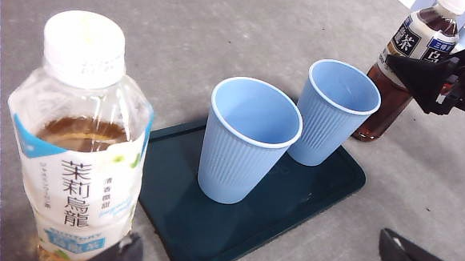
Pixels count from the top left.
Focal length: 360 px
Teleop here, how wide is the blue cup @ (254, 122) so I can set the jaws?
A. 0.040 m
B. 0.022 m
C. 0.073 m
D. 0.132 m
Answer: C. 0.073 m
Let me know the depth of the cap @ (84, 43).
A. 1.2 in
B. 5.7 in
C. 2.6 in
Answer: B. 5.7 in
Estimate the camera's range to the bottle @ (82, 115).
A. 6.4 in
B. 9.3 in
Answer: A. 6.4 in
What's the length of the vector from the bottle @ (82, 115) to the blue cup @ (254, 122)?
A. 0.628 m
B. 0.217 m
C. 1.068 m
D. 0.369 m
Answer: B. 0.217 m
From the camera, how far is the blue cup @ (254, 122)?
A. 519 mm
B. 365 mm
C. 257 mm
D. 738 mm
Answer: B. 365 mm
